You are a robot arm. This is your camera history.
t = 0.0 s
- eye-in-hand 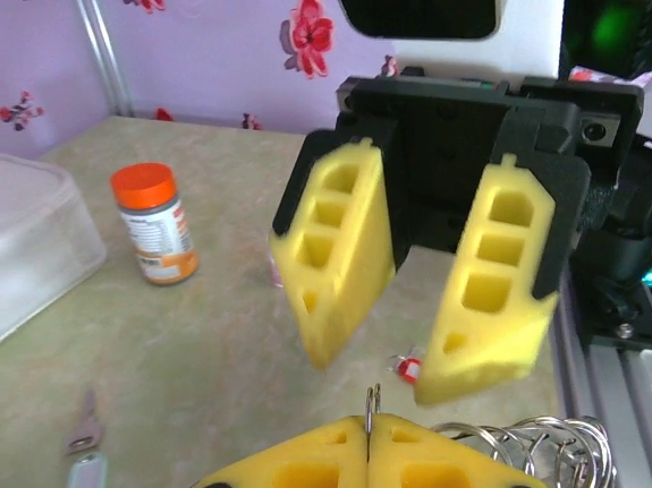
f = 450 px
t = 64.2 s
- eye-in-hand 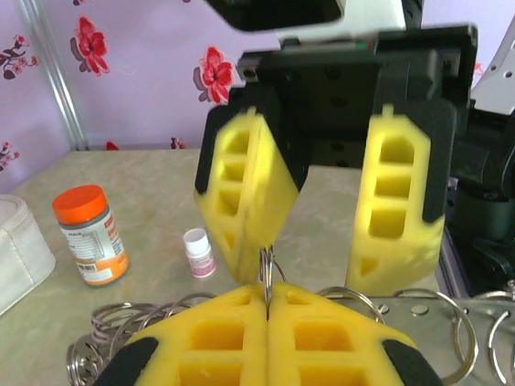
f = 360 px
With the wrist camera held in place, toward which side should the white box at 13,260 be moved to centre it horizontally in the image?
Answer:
Right.
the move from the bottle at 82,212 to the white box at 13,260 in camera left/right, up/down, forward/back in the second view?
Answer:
Left 88 mm, down 56 mm and forward 22 mm.
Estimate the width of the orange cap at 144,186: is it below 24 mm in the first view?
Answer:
No.
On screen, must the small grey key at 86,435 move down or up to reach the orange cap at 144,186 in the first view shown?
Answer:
Up.
